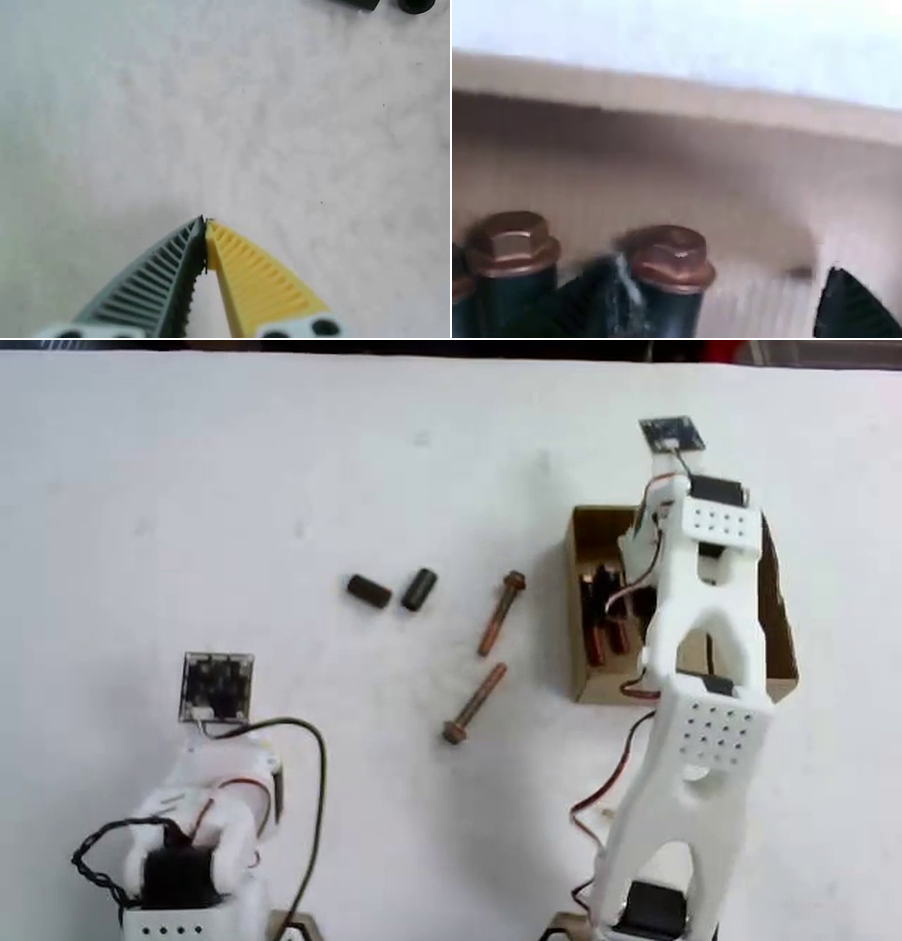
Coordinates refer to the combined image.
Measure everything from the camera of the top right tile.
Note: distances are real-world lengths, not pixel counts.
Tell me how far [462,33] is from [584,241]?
0.058 meters

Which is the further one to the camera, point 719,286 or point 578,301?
point 719,286

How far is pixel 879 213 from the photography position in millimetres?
129

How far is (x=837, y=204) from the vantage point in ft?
0.419

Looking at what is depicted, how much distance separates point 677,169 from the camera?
125 mm

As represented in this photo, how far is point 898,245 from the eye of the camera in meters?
0.130

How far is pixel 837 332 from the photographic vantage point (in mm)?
99

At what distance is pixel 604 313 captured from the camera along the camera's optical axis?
0.113m

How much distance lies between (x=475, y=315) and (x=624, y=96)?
7.9 cm

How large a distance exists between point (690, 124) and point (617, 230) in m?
0.033

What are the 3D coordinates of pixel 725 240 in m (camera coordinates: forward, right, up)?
(0.129, 0.013, -0.019)

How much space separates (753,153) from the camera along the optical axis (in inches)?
4.81

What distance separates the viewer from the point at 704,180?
126 mm

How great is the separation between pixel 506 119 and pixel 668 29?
4.5 centimetres

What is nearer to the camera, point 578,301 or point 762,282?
point 578,301

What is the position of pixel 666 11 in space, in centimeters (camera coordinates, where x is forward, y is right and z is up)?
(11.4, -0.3, 3.6)
